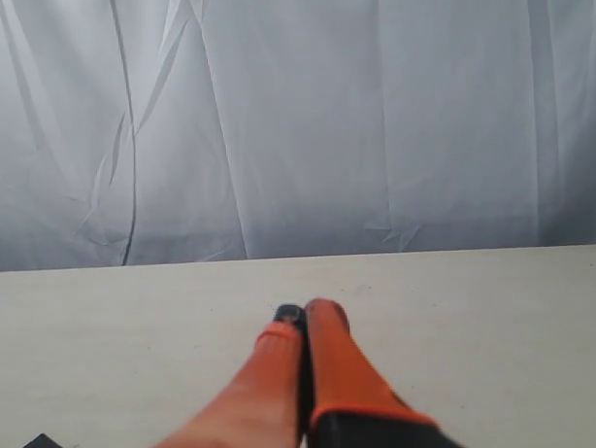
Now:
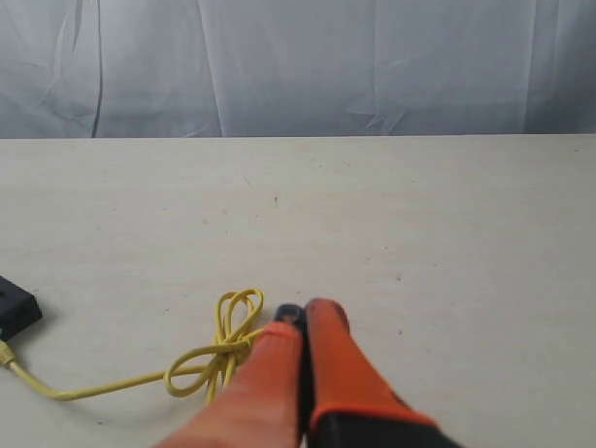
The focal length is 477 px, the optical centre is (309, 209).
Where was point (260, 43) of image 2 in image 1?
[280, 171]
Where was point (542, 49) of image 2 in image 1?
[546, 166]
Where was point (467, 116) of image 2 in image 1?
[481, 228]
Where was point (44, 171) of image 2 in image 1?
[80, 305]
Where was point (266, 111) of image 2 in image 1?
[287, 230]
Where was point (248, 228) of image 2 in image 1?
hidden
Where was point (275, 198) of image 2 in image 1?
hidden
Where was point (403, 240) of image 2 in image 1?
[429, 377]
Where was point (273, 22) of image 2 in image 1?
[291, 153]
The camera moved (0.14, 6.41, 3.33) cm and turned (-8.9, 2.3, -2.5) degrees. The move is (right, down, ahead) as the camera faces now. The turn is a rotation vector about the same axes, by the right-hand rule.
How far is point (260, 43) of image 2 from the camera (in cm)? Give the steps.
In image 1: (280, 171)
Lens distortion: small
Corrected for the turn = (280, 171) rotated by (8.9, -2.3, 2.5) degrees = (263, 93)
Shift in y = 93 − 43 = 50 px
Pixels from centre = 93 − 209 = -116 px
Depth = (focal length × move down − pixels from centre × move ahead) / shift = (477 × 6.41 − (-116) × 3.33) / 50 = (3057.57 − (-386.28)) / 50 = 3443.85 / 50 = 68.9 cm
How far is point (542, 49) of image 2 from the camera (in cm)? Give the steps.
In image 1: (546, 166)
Lens distortion: small
Corrected for the turn = (546, 166) rotated by (8.9, -2.3, 2.5) degrees = (531, 101)
Shift in y = 101 − 49 = 52 px
Pixels from centre = 101 − 209 = -108 px
Depth = (focal length × move down − pixels from centre × move ahead) / shift = (477 × 6.41 − (-108) × 3.33) / 52 = (3057.57 − (-359.64)) / 52 = 3417.21 / 52 = 65.7 cm
